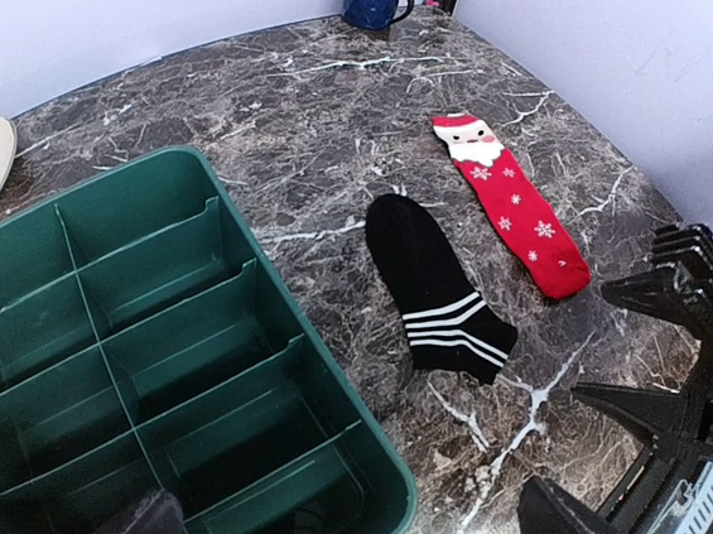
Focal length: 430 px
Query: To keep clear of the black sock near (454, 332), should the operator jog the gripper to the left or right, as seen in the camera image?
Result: Left
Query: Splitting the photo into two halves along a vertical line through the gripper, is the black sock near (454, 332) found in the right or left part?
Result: Right
